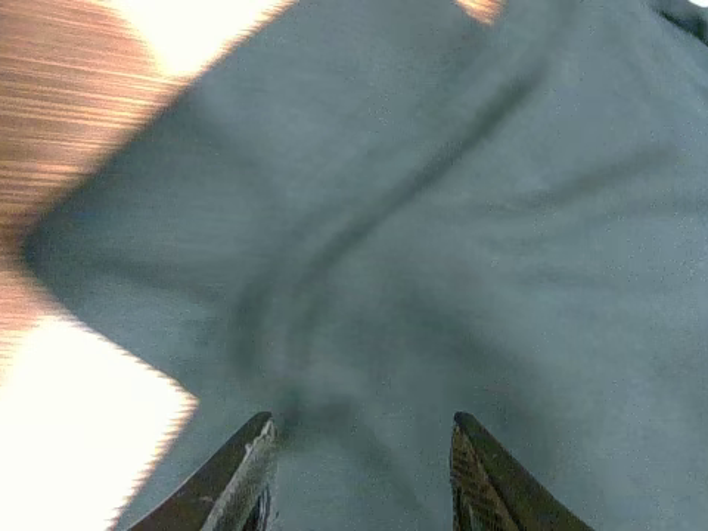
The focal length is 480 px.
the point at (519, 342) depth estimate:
8.1 inches.
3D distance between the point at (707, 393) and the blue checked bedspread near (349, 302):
Not visible.
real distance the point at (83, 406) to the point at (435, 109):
6.7 inches.
